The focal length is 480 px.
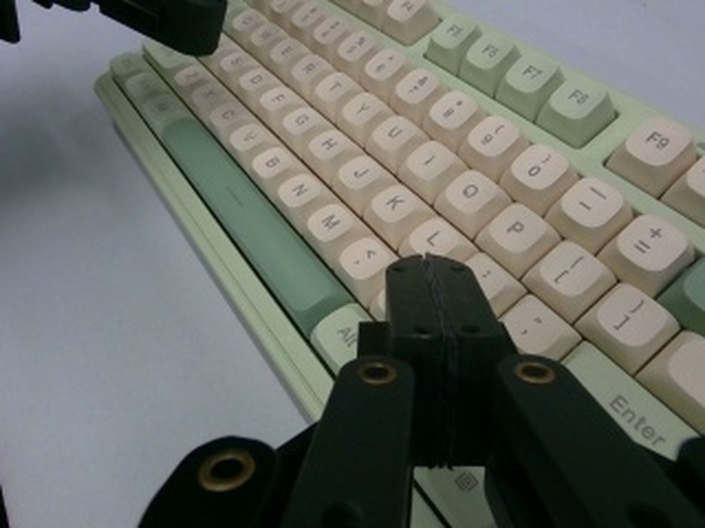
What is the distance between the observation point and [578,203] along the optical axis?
13.0 cm

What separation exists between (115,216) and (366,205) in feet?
0.42

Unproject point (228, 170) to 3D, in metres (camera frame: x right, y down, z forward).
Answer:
(-0.045, -0.034, 0.179)

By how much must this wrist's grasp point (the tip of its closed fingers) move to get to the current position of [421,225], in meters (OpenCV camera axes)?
(0.005, -0.018, 0.032)

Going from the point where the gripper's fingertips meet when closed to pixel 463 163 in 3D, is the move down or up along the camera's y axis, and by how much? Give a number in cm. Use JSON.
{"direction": "up", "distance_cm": 3.9}

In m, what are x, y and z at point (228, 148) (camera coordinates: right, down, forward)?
(-0.048, -0.045, 0.189)

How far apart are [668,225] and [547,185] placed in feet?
0.11

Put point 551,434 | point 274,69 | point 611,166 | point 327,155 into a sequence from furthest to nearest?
point 274,69
point 327,155
point 611,166
point 551,434

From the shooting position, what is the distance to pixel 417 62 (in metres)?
0.19

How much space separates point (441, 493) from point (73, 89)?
0.30 meters

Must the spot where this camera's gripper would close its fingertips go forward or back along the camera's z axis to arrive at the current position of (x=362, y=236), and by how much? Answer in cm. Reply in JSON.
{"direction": "forward", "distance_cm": 3.7}

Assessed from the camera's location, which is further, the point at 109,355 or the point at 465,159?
the point at 109,355

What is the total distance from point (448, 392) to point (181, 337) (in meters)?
0.13

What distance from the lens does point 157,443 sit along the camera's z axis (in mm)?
159

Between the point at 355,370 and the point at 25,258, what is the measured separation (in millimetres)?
212

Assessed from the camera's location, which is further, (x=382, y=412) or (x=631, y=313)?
(x=631, y=313)

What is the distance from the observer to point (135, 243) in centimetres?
21.0

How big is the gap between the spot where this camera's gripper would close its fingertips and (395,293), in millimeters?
32

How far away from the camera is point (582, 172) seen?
140mm

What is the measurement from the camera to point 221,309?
0.594 feet

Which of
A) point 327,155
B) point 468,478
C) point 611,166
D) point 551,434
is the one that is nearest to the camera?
point 551,434

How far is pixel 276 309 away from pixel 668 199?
11.7cm

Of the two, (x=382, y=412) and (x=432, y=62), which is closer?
(x=382, y=412)

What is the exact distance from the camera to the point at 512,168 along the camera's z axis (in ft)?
0.46

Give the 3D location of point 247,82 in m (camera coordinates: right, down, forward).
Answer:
(-0.043, -0.076, 0.203)

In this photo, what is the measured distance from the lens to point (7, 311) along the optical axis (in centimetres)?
20.6

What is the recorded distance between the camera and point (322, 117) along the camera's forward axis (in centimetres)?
18.5
